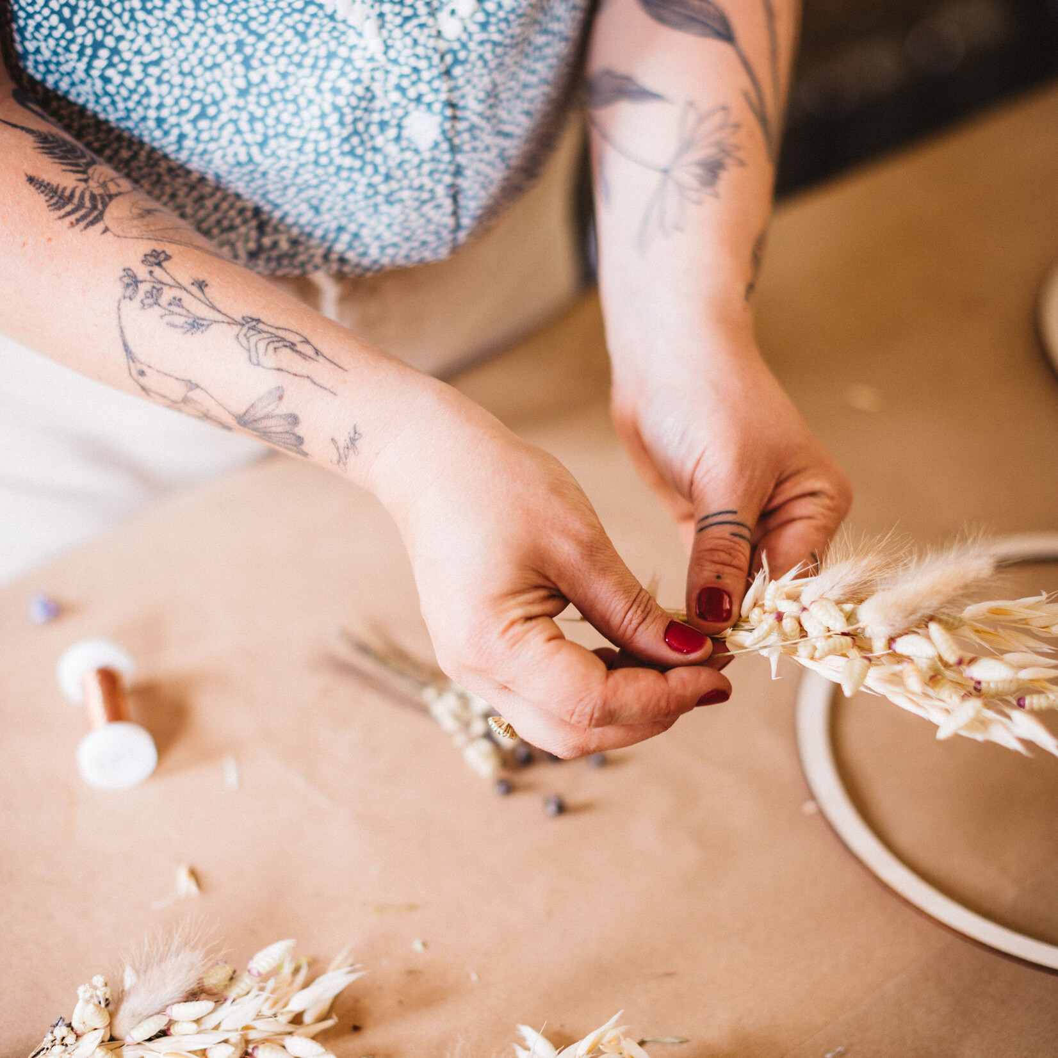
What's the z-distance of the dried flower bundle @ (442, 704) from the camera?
44.3 centimeters
